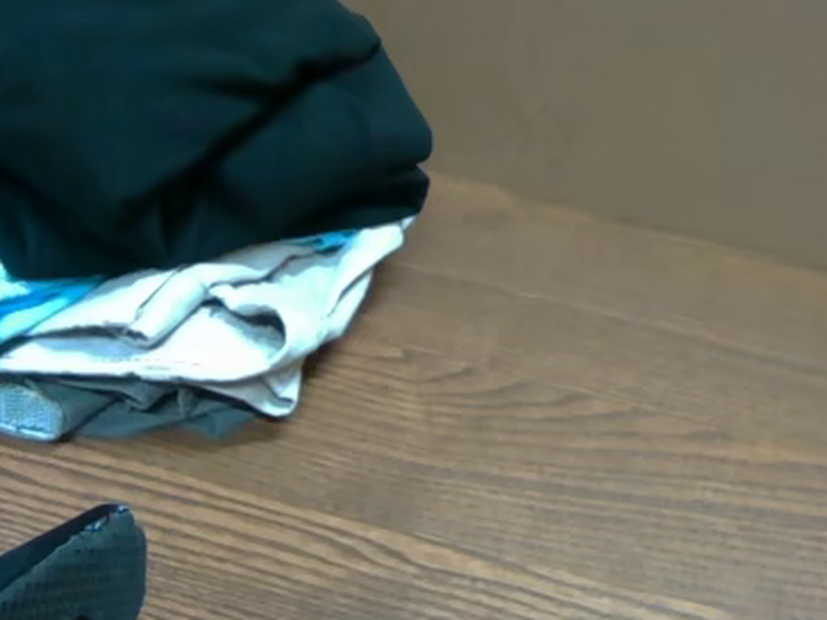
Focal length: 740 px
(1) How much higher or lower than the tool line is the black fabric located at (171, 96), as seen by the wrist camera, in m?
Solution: 0.012 m up.
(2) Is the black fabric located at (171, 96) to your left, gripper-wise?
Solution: Yep.
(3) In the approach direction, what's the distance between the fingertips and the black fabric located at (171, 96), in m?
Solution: 0.227 m.
